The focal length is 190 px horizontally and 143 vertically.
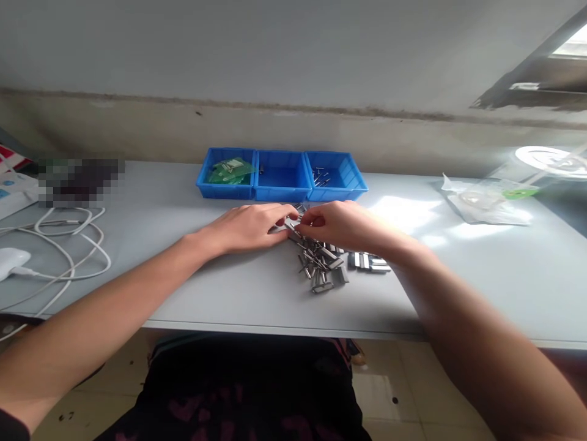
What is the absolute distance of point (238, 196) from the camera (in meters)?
0.337

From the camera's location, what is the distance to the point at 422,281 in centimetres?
22.4

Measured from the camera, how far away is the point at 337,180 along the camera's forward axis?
1.406 ft

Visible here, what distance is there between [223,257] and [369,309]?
0.703 feet

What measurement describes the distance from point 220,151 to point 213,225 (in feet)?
0.776

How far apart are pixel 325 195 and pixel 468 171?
1.433 ft

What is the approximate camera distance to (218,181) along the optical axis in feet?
1.048

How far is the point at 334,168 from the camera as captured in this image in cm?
45.3

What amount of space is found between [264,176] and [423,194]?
17.09 inches

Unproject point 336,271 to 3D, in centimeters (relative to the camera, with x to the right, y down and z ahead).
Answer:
(5.7, 9.5, 29.2)

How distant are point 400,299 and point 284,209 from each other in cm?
22.3

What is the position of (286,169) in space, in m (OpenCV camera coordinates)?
(-0.018, -0.144, 0.416)

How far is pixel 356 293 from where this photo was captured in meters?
0.284

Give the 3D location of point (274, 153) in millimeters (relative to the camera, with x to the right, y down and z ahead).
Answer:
(-42, -184, 398)

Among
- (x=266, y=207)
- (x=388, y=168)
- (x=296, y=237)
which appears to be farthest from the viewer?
(x=388, y=168)

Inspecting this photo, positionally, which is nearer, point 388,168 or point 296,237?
point 296,237

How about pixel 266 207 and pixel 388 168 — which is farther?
pixel 388 168

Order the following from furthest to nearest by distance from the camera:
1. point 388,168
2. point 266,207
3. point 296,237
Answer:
point 388,168 → point 296,237 → point 266,207

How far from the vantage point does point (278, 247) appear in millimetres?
298

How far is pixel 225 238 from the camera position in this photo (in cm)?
22.6

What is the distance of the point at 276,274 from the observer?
27.1 cm

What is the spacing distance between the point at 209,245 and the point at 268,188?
0.160 metres
